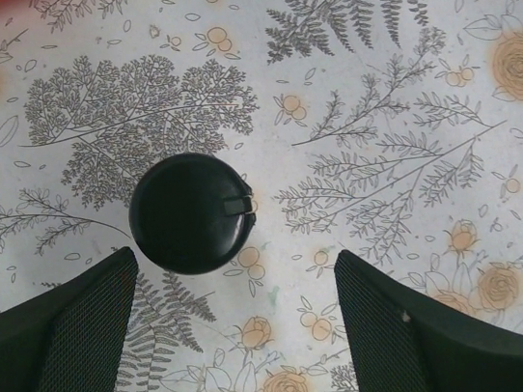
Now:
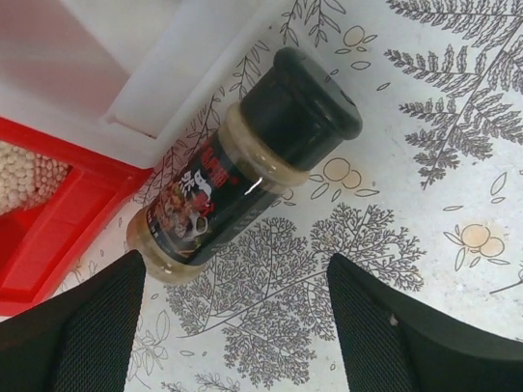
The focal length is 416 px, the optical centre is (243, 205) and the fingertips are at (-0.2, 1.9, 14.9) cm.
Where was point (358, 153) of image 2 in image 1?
[233, 28]
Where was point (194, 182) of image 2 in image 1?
out of view
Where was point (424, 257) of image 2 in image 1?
[257, 111]
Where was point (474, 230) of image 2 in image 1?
[291, 99]
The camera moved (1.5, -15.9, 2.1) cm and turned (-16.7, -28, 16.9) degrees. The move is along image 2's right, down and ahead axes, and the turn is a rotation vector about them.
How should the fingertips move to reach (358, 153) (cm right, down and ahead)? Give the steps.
Match in image 1: (233, 28)
Lens distortion: small
Corrected for the turn = (233, 28) rotated by (16.7, 28, -16.9) degrees = (377, -188)
Parallax in y = -188 - 153 = -341 px
Pixels from centre = -188 - 205 = -393 px
Depth = (focal length * move down - pixels from centre * move ahead) / parallax = (416 * (-15.9) - (-393) * 2.1) / (-341) = (-6614.4 - (-825.3)) / (-341) = -5789.1 / (-341) = 17.0 cm
Right of the camera = (x - centre x) * depth / focal length = (358 - 243) * 17.0 / 416 = 4.7 cm
Down from the camera = (y - centre y) * depth / focal length = (153 - 205) * 17.0 / 416 = -2.1 cm
From the fingertips = (right, down, depth) - fingertips = (4.7, -2.1, 17.0) - (-0.2, 1.9, 14.9) = (4.9, -4.0, 2.1) cm
Between the fingers? no
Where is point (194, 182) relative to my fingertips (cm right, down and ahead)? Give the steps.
Match in image 1: out of view, so can't triangulate
Estimated depth ~ 15.8 cm
Right of the camera = (x - centre x) * depth / focal length = (194 - 243) * 15.8 / 416 = -1.9 cm
Down from the camera = (y - centre y) * depth / focal length = (182 - 205) * 15.8 / 416 = -0.9 cm
From the fingertips = (right, down, depth) - fingertips = (-1.9, -0.9, 15.8) - (-0.2, 1.9, 14.9) = (-1.7, -2.8, 0.9) cm
Between the fingers? no
